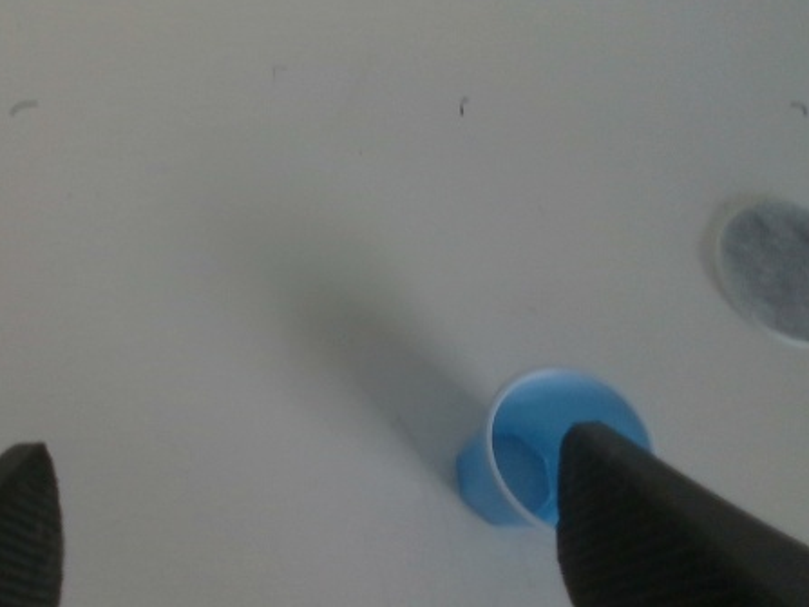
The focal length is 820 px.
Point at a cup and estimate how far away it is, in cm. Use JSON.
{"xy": [542, 462], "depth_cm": 39.5}
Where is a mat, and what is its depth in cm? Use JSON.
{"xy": [791, 267], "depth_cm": 48.3}
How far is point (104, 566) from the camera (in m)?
0.36
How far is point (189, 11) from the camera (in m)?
0.51
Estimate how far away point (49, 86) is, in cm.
47.5
